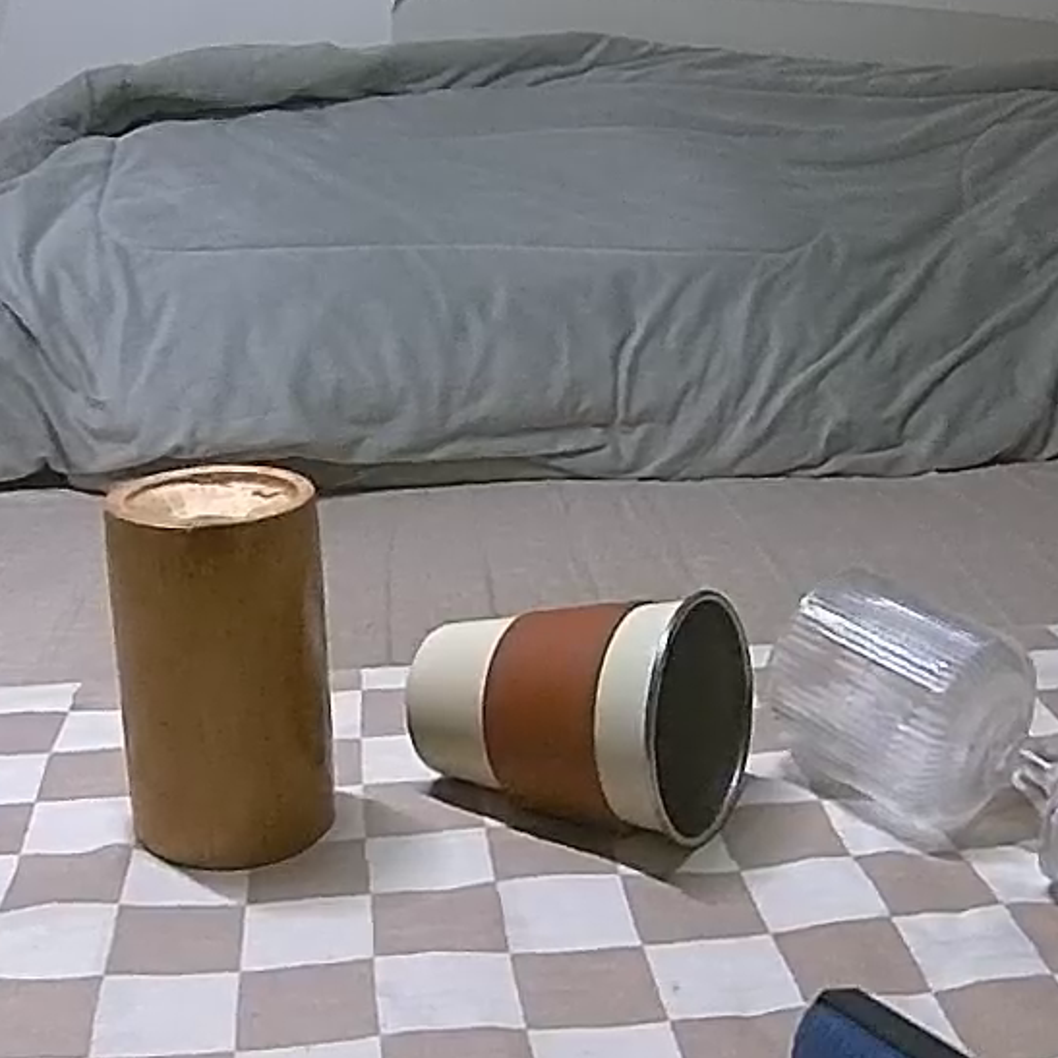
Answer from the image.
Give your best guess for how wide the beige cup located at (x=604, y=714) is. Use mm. ~71 mm
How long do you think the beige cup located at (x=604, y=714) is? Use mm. ~118 mm
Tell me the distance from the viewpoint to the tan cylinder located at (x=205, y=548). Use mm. ~439 mm
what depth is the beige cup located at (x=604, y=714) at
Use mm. ~446 mm
